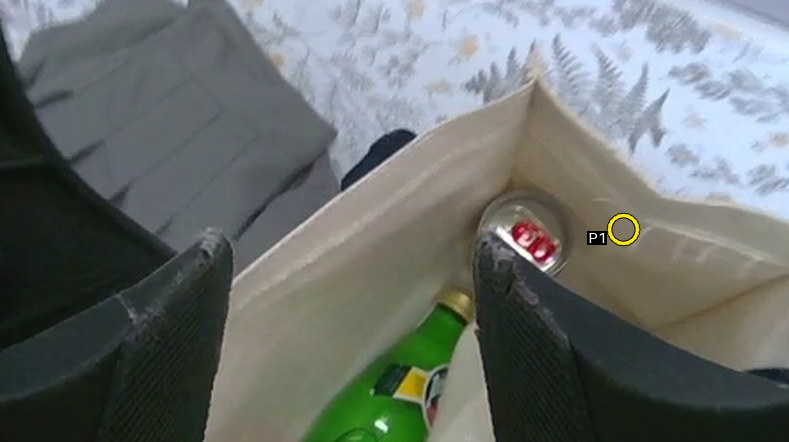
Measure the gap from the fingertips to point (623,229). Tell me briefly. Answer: 19.1 centimetres, roughly.
